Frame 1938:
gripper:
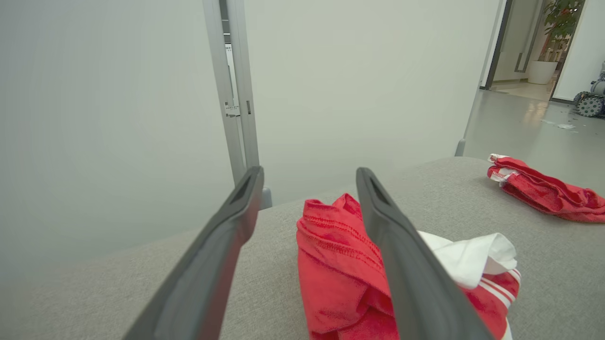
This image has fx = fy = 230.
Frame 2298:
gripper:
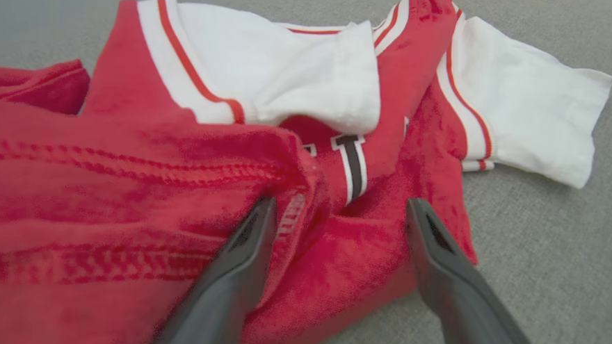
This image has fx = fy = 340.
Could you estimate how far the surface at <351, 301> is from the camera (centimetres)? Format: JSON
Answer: {"answer_cm": 10.4}
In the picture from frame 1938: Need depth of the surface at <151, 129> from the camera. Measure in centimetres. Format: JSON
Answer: {"answer_cm": 50.7}
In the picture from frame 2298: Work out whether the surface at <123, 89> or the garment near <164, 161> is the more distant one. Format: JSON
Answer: {"answer": "surface at <123, 89>"}
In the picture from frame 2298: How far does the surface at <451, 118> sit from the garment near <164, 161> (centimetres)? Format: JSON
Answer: {"answer_cm": 13.4}
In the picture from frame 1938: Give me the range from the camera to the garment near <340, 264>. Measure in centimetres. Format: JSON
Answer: {"answer_cm": 16.3}
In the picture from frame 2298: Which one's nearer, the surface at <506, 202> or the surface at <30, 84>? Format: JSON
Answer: {"answer": "surface at <30, 84>"}
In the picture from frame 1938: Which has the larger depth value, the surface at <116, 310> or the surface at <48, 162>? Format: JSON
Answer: {"answer": "surface at <48, 162>"}
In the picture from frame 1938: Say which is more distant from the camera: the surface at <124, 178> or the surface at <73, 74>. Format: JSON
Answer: {"answer": "surface at <124, 178>"}
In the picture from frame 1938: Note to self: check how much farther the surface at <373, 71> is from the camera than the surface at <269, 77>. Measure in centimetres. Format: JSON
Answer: {"answer_cm": 12.6}
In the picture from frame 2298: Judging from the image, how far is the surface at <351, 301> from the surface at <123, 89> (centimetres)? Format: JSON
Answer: {"answer_cm": 11.3}
